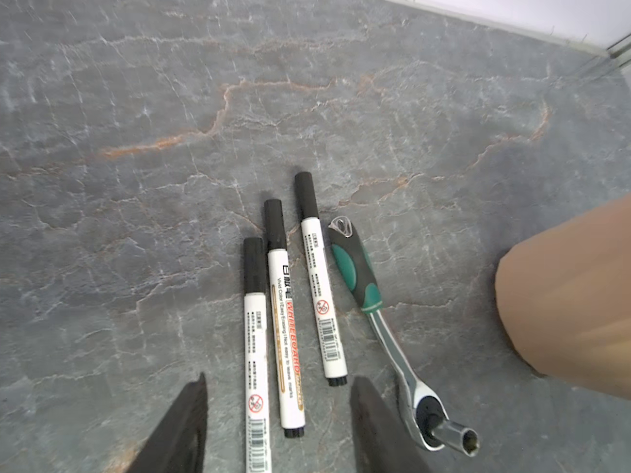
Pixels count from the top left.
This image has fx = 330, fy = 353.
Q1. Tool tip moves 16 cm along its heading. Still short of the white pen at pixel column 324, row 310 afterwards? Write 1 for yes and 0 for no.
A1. 0

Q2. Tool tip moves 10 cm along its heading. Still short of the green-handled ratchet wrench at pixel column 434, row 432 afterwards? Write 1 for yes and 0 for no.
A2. 0

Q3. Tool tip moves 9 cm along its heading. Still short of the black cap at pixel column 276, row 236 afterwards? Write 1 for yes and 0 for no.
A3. 1

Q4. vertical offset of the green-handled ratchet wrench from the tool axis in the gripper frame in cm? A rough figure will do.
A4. down: 12

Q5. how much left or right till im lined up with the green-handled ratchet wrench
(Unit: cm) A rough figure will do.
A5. right: 10

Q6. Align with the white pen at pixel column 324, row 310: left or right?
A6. right

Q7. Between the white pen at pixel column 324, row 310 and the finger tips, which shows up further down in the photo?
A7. the finger tips

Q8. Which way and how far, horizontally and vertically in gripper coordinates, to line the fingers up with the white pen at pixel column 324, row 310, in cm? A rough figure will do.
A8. right: 4 / down: 6

